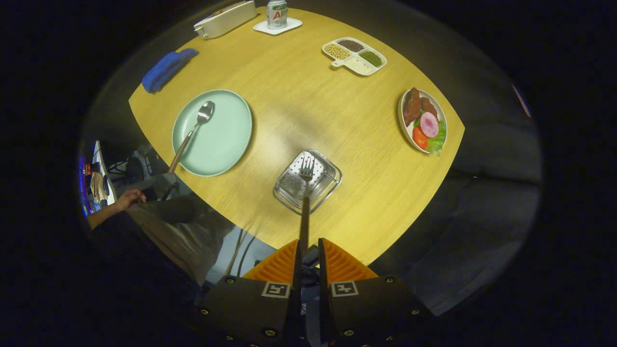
**Question:** Which is nearer to us in this shot, the surface at (x=420, y=184) or the surface at (x=193, y=146)?
**Answer:** The surface at (x=193, y=146)

**Question:** Range to the dark-handled metal fork at (x=305, y=193)?
**Answer:** 334 millimeters

**Question:** the depth at the surface at (x=272, y=221)?
**Answer:** 339 millimeters

**Question:** Find the distance between the dark-handled metal fork at (x=305, y=193) and the surface at (x=193, y=146).
**Answer:** 286 millimeters

